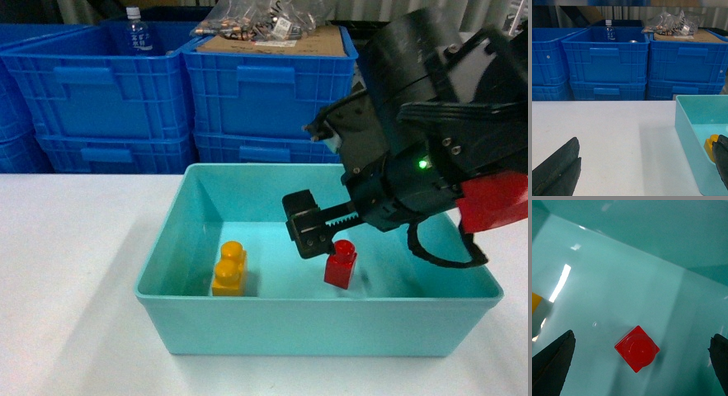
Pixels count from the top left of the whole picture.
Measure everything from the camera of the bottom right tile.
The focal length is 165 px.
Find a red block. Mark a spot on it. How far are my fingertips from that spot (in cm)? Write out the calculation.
Where the fingertips would meet: at (639, 339), depth ≈ 10.1 cm
Red block: at (637, 348), depth ≈ 13.0 cm
Forward = object depth − fingertip depth = 13.0 − 10.1 = 2.9 cm
Right of the fingertips ≈ 0.0 cm
Down from the fingertips ≈ 1.4 cm
Total distance = √(forward² + right² + down²) = √(2.9² + 0.0² + 1.4²) = 3.2 cm
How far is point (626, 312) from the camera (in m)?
0.190
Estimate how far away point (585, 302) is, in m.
0.189
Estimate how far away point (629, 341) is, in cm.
13.4
